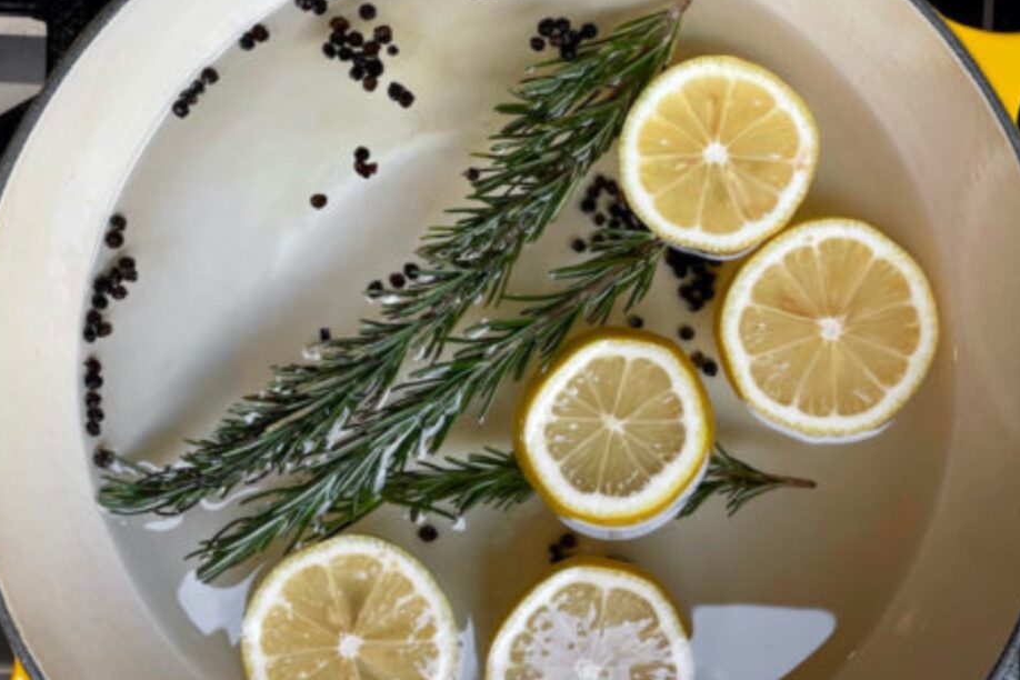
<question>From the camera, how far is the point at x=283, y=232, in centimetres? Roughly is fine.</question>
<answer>about 57 cm</answer>
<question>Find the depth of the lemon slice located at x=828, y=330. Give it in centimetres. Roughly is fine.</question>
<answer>about 56 cm</answer>
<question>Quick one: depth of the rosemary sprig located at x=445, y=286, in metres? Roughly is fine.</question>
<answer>about 0.55 m</answer>
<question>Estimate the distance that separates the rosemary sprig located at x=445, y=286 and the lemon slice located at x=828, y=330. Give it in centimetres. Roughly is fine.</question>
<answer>about 10 cm</answer>
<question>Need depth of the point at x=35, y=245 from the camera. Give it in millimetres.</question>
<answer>about 561 mm</answer>
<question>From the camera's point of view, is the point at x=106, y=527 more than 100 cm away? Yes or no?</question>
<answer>no</answer>
